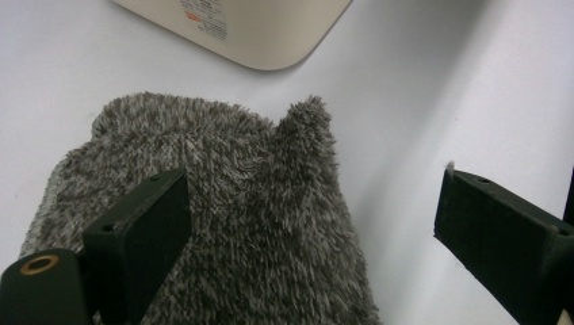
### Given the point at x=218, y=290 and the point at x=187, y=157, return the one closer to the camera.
the point at x=218, y=290

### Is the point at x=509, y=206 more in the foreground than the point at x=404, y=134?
yes

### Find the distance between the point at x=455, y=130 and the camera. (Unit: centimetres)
17.1 cm

